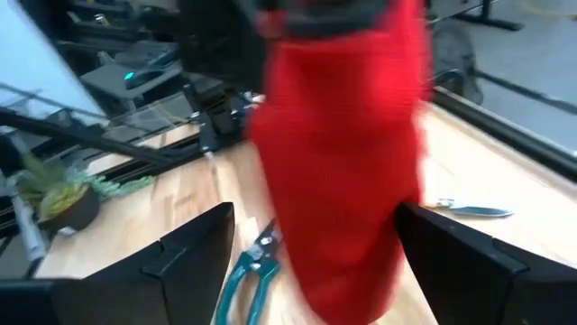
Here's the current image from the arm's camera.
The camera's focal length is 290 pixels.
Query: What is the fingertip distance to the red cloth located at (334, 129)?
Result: About 3.7 cm.
